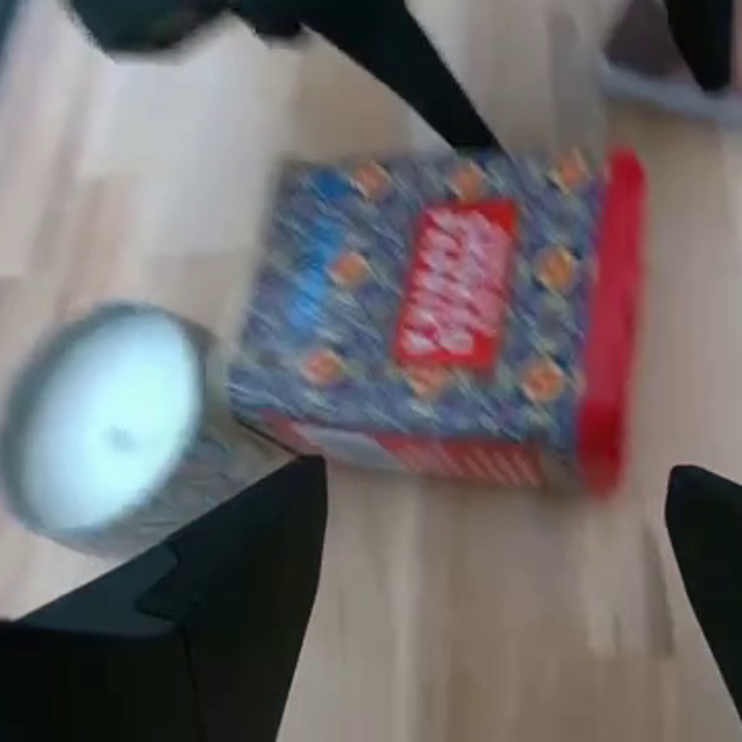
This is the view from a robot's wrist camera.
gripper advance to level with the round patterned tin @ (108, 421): 0.051 m.
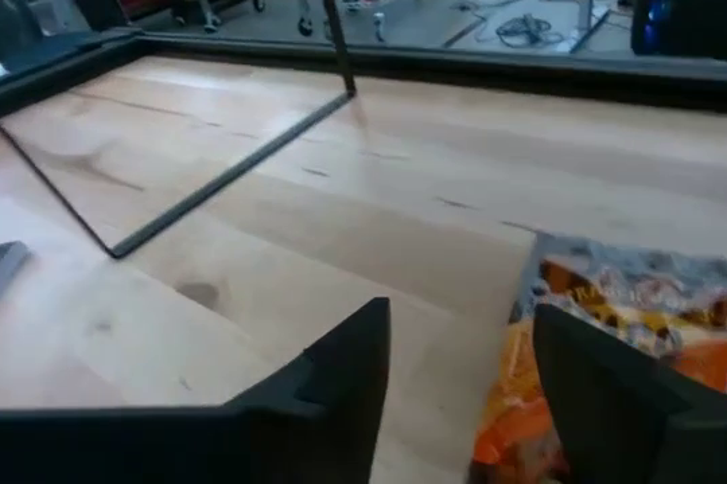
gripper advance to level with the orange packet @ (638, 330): 0.031 m.
